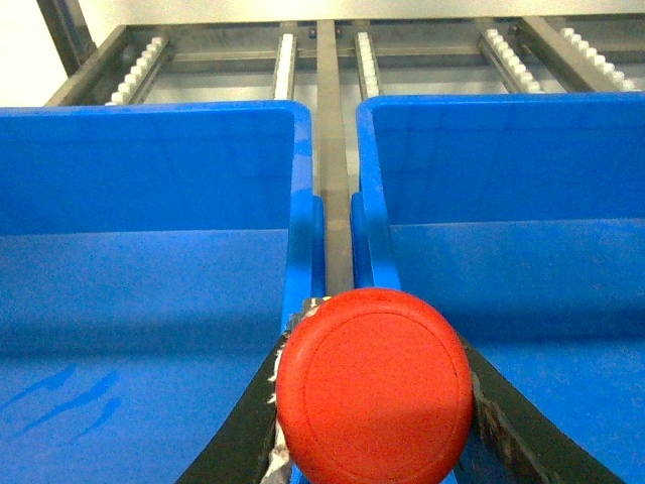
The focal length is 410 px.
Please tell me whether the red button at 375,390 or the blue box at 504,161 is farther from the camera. The blue box
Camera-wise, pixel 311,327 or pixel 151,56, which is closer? Pixel 311,327
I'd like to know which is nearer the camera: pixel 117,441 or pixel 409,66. Pixel 117,441
